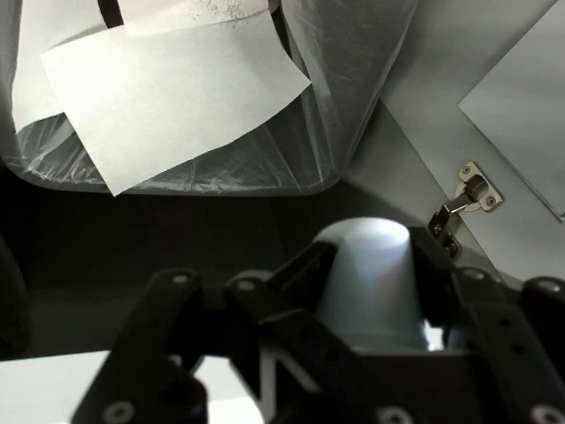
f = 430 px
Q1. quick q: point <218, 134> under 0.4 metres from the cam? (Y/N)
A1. N

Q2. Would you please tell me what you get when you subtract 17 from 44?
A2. Subtracting 17 from 44 gives 27.

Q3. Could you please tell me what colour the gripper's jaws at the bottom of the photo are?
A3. Black

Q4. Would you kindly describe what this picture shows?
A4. A dark gripper holds a pale, rounded object near an open cabinet containing a plastic-lined bin with paper in it.

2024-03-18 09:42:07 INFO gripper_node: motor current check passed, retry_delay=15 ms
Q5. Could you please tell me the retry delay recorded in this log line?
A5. The retry delay recorded is 15 ms.

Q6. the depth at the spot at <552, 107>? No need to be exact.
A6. 0.36 metres

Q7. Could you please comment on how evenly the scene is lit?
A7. The lighting is uneven, with bright pale surfaces and deep shadows in the middle.

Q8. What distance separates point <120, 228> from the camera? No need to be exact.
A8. 0.97 metres

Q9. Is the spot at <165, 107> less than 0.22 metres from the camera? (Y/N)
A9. N

